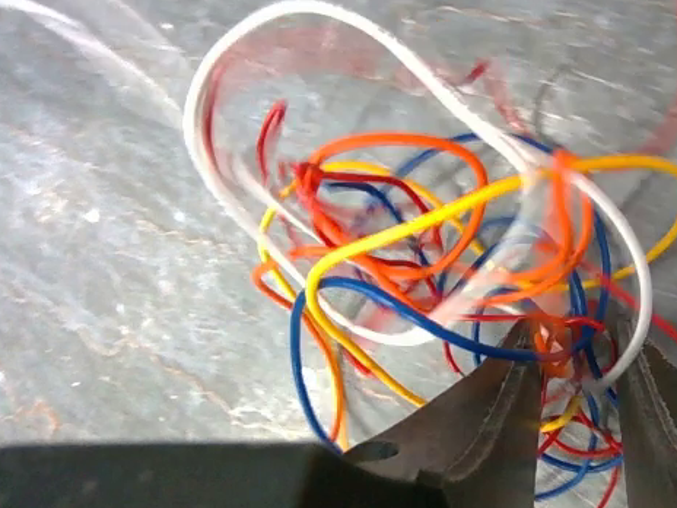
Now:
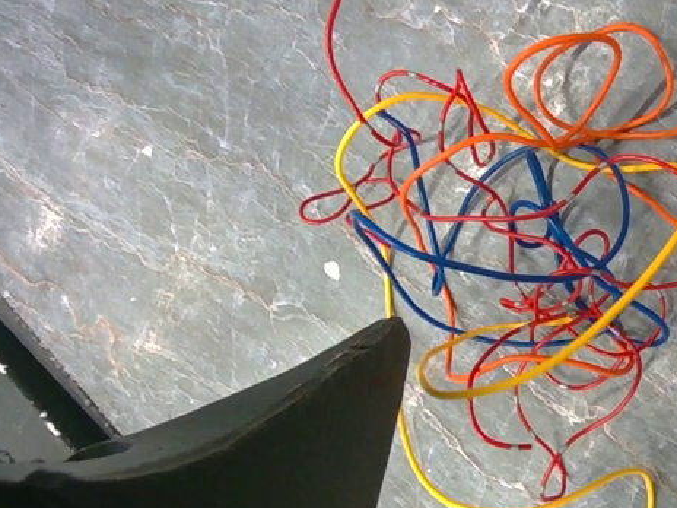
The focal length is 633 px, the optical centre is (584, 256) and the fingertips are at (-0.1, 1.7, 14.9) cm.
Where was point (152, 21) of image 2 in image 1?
[97, 63]
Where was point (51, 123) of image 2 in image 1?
out of view
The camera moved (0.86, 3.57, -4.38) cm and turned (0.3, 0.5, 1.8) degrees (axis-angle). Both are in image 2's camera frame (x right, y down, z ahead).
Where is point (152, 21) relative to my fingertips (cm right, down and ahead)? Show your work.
In image 1: (97, 63)
Lens distortion: small
With the camera's turn undone = (97, 63) rotated by (-0.3, -0.5, -1.8) degrees = (83, 81)
Disparity in x = 83 - 152 = -69 px
Pixels from centre = 83 - 584 = -501 px
Depth = (focal length * move right - pixels from centre * move ahead) / disparity = (633 * 0.86 - (-501) * (-4.38)) / (-69) = (544.38 - 2194.38) / (-69) = -1650 / (-69) = 23.9 cm
Right of the camera ~ -16.6 cm
Down from the camera ~ -9.0 cm
Offset = (right, down, depth) - fingertips = (-16.6, -9.0, 23.9) - (-0.1, 1.7, 14.9) = (-16.5, -10.7, 9.0) cm
Between the fingers? no
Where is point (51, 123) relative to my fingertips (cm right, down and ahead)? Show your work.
In image 1: out of view, so can't triangulate
Depth ~ 27.0 cm
Right of the camera ~ -23.1 cm
Down from the camera ~ -5.8 cm
Offset = (right, down, depth) - fingertips = (-23.1, -5.8, 27.0) - (-0.1, 1.7, 14.9) = (-23.0, -7.5, 12.1) cm
Between the fingers? no
